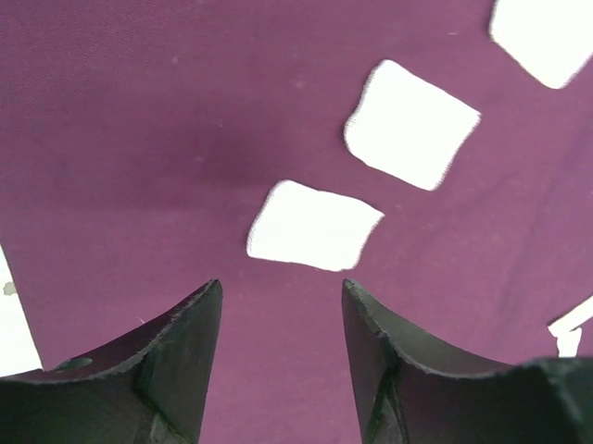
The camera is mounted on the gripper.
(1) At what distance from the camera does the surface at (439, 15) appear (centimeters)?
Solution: 16.2
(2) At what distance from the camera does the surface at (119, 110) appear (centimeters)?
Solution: 15.1
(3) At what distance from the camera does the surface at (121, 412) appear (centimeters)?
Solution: 6.1
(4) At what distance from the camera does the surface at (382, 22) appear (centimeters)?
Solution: 15.8
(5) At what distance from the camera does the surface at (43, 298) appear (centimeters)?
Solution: 18.8
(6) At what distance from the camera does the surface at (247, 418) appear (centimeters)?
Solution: 28.3
